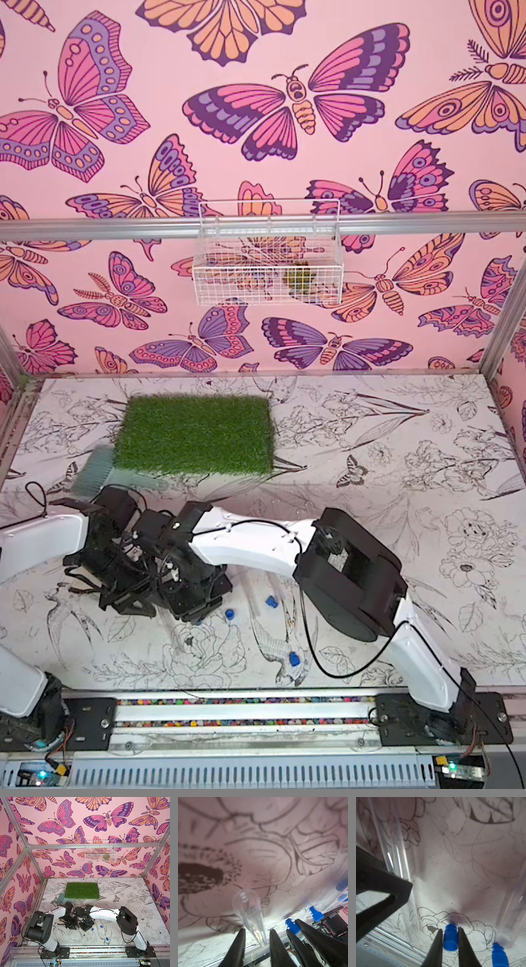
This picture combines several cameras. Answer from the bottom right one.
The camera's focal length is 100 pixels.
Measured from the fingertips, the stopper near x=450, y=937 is 6mm away.
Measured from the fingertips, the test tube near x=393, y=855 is 85mm away.
